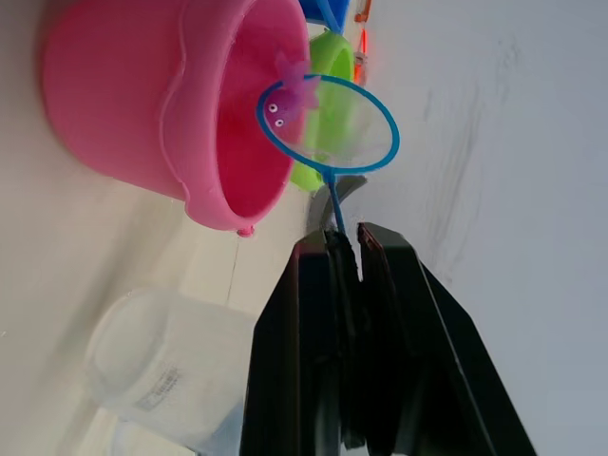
- How far would I have to move to get from the pink bucket near (157, 100) to the pink fish near (286, 98) in a straight line?
- about 6.5 centimetres
- What distance separates the spot at pixel (170, 26) from the spot at pixel (89, 191)?
- about 9.9 centimetres
- In this picture, how far from the camera is the pink fish near (286, 98)?
- about 16.9 centimetres
